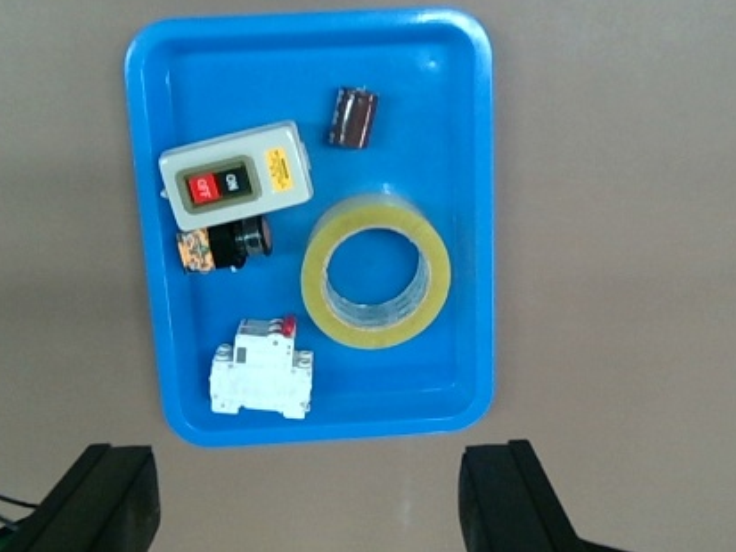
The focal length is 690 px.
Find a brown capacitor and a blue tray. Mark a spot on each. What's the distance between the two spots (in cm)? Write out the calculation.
Brown capacitor: pixel (353, 118), depth ≈ 50.9 cm
Blue tray: pixel (202, 77), depth ≈ 52.0 cm
Offset in the image plane ≈ 11.9 cm
Depth offset = 52.0 - 50.9 = 1.1 cm
Total distance = √(offset in the image plane² + depth offset²) = √(11.9² + 1.1²) = 12.0 cm
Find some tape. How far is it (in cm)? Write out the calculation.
Position in the image: (360, 326)
Edges: (376, 194), (376, 348)
Size in pixels = 348 - 194 = 154 px
Physical size ≈ 11.6 cm
Distance from the camera = focal length · physical size / size in pixels = 690 · 11.6 / 154 = 52.0 cm
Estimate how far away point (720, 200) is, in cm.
55.9
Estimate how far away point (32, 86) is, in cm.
51.5
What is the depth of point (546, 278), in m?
0.568
